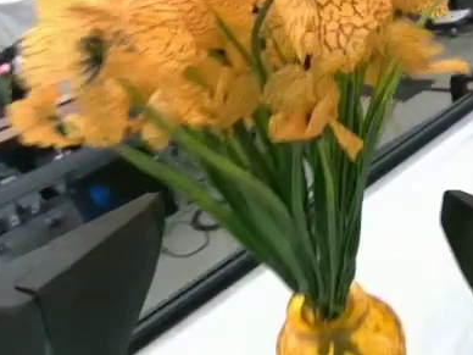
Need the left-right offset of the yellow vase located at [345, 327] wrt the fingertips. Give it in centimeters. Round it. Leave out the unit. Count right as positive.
+3
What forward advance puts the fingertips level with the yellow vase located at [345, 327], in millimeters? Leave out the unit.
71
